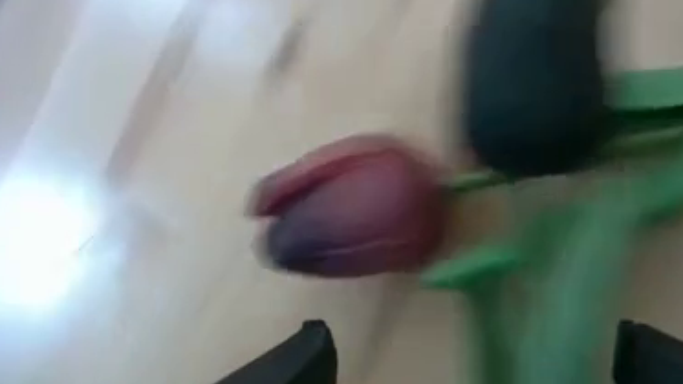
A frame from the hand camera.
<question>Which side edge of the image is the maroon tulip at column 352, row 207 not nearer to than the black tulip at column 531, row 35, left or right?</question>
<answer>Right.</answer>
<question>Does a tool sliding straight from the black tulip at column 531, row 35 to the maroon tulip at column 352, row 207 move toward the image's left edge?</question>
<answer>Yes.</answer>
